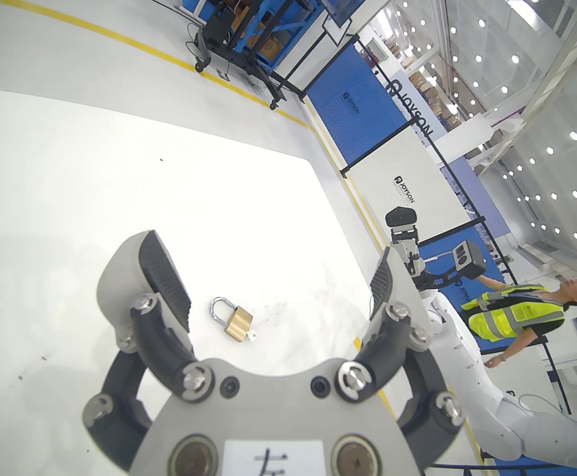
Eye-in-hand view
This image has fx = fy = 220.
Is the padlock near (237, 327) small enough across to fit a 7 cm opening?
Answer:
Yes.
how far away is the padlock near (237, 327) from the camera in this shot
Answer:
343 mm.
